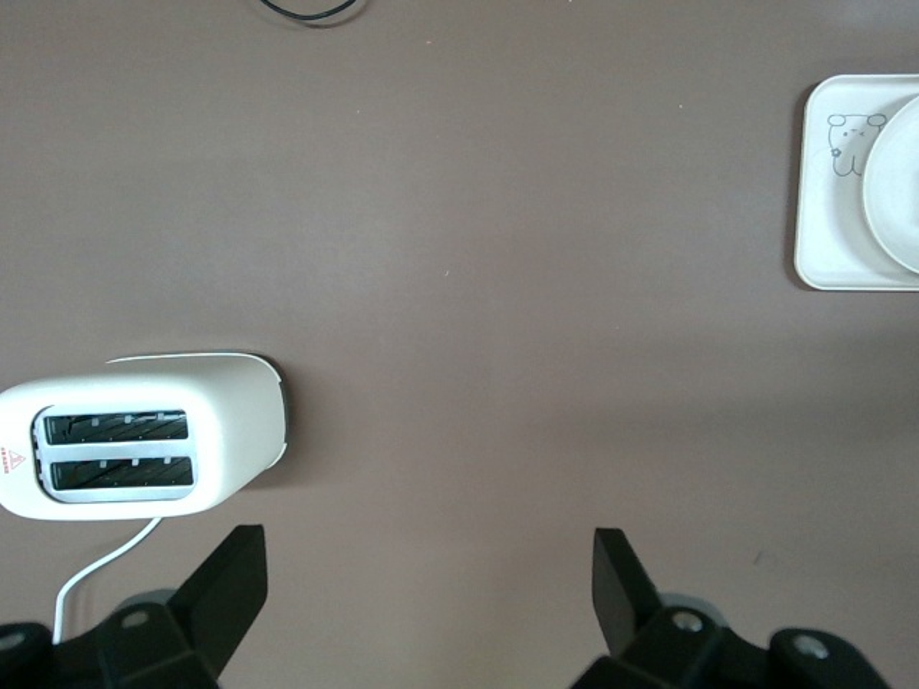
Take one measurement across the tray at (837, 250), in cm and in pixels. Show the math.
Real size: about 22.1 cm
Edges: (856, 75), (856, 289)
Apparent size = 289 - 75 = 214 px
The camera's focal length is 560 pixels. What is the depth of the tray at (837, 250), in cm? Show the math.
Depth = focal length * real size / apparent size = 560 * 22.1 / 214 = 57.8 cm
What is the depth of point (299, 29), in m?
0.589
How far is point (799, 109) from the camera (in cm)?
58.3
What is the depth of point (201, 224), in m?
0.613
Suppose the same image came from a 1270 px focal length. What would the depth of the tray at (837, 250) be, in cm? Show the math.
Depth = focal length * real size / apparent size = 1270 * 22.1 / 214 = 131.2 cm
